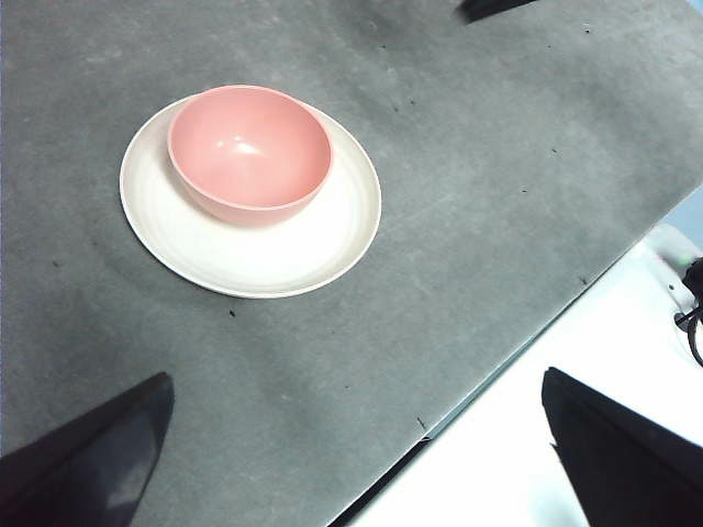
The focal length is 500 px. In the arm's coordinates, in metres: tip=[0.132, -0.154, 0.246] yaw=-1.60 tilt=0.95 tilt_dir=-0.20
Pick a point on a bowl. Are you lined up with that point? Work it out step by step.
Bowl: pixel (249, 150)
Spot straight below the gripper: (275, 507)
Error right in the image ≈ -0.049 m
Error up in the image ≈ 0.274 m
Image right, in the arm's axes = (cos(yaw), sin(yaw)) = (cos(-1.60), sin(-1.60)) = (-0.029, -1.000)
Image up, in the arm's axes = (-sin(yaw), cos(yaw)) = (1.000, -0.029)
Move = error right × image right + error up × image up = -0.049 × (-0.029, -1.000) + 0.274 × (1.000, -0.029) = (0.275, 0.041) m
Goal = tip + move = (0.132, -0.154) + (0.275, 0.041) = (0.407, -0.113) m
Distance to move = √(0.275² + 0.041²) = 0.278 m
Lined up (within 0.02 m)? 0.278 ≥ 0.02, so no
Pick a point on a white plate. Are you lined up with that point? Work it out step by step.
White plate: pixel (287, 258)
Spot straight below the gripper: (275, 507)
Error right in the image ≈ -0.008 m (measured parallel to the ground, though from here the point appears right of the landing spot)
Error up in the image ≈ 0.177 m
Image right, in the arm's axes = (cos(yaw), sin(yaw)) = (cos(-1.60), sin(-1.60)) = (-0.029, -1.000)
Image up, in the arm's axes = (-sin(yaw), cos(yaw)) = (1.000, -0.029)
Move = error right × image right + error up × image up = -0.008 × (-0.029, -1.000) + 0.177 × (1.000, -0.029) = (0.177, 0.003) m
Goal = tip + move = (0.132, -0.154) + (0.177, 0.003) = (0.309, -0.151) m
Distance to move = √(0.177² + 0.003²) = 0.177 m
Lined up (within 0.02 m)? 0.177 ≥ 0.02, so no
